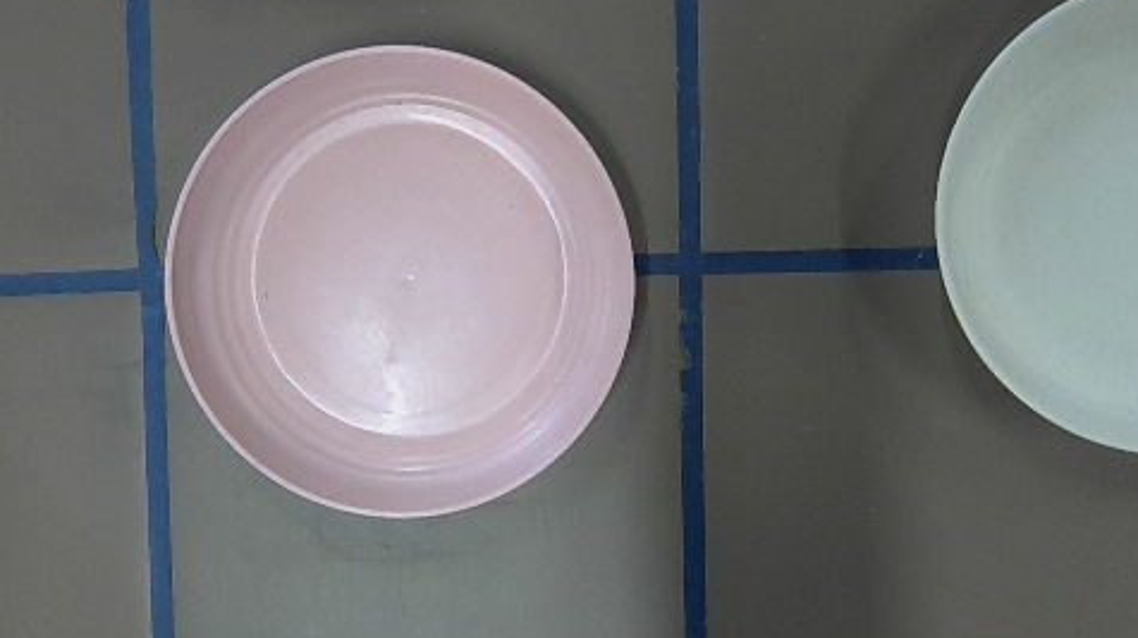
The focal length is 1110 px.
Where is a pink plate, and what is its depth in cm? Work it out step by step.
Location: (400, 278)
Edges: (401, 46), (401, 517)
Span in the image = 517 - 46 = 471 px
Real span ~ 20.6 cm
Distance = focal length * real span / span in the image = 1110 * 20.6 / 471 = 48.5 cm
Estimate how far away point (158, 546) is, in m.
0.507
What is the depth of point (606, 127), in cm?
49.5
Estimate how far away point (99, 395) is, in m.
0.505
